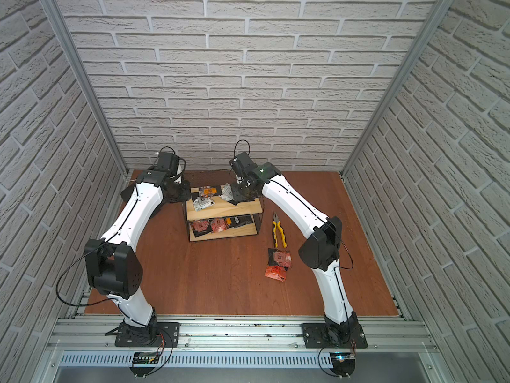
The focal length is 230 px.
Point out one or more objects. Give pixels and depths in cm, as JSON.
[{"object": "red tea bag lower shelf", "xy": [198, 225], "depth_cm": 99.4}, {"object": "aluminium mounting rail", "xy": [399, 336], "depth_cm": 77.3}, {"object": "black tea bag lower shelf", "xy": [236, 221], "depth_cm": 101.0}]
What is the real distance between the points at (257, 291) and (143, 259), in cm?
46.2
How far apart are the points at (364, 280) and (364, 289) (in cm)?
3.2
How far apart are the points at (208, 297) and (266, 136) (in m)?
0.75
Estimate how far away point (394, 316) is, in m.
0.81
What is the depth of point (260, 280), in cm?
87.4
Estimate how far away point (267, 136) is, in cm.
110.2
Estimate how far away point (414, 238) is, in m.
0.81
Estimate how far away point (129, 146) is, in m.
1.15
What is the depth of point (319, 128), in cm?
106.8
